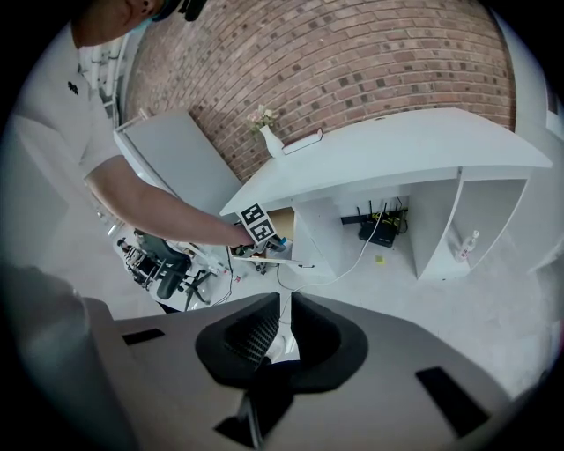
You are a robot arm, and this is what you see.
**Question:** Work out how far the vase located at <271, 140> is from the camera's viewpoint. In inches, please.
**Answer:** Depth: 31.0 inches.

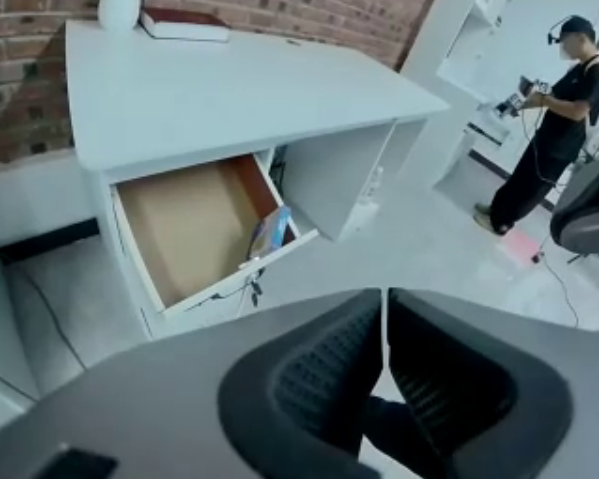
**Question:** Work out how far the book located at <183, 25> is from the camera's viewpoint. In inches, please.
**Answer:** Depth: 25.4 inches.

